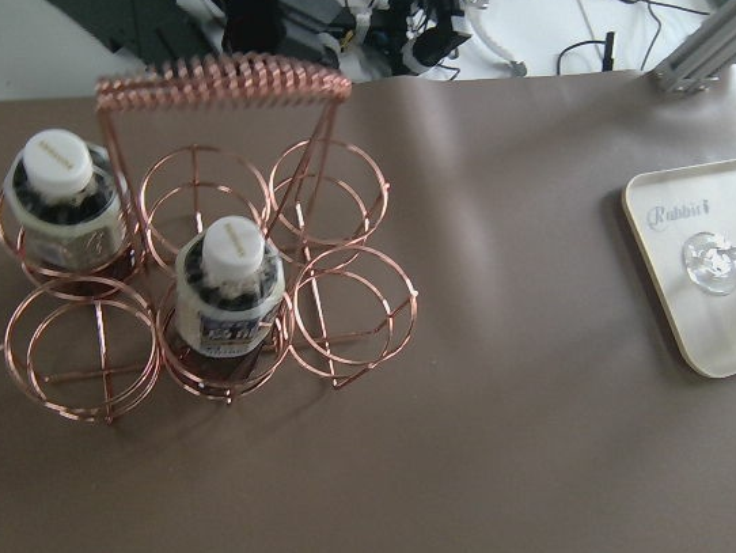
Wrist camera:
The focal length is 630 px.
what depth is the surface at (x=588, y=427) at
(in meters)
About 0.602 meters

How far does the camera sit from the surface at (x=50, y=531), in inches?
About 18.8 inches

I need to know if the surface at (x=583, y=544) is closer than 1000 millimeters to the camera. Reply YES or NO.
YES

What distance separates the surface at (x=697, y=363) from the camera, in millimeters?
About 651 millimeters

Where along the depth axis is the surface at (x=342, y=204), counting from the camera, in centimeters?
About 65.2 centimeters

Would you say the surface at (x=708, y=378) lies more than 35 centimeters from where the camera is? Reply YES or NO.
YES

